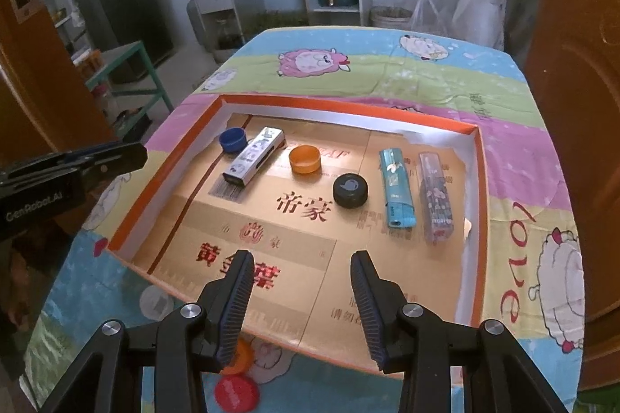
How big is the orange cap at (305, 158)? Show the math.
Actual size ~ 2.9 cm
Opposite edges: (289, 160), (320, 158)
Size in the image = sqrt((320 - 289)**2 + (160 - 158)**2) = 31 px
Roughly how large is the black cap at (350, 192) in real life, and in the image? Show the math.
Actual size ~ 3.0 cm
Opposite edges: (350, 173), (350, 208)
Size in the image = 208 - 173 = 35 px
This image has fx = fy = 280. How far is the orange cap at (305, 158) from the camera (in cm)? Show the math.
Distance = focal length * actual size / size in the image = 280 * 2.9 / 31 = 26.2 cm
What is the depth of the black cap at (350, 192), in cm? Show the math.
Distance = focal length * actual size / size in the image = 280 * 3.0 / 35 = 24.0 cm
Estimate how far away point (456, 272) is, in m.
0.182
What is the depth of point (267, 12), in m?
1.763
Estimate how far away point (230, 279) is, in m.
0.095
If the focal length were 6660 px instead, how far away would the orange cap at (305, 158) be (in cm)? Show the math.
Distance = focal length * actual size / size in the image = 6660 * 2.9 / 31 = 623.0 cm
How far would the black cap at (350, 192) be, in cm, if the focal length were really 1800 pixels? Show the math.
Distance = focal length * actual size / size in the image = 1800 * 3.0 / 35 = 154.3 cm
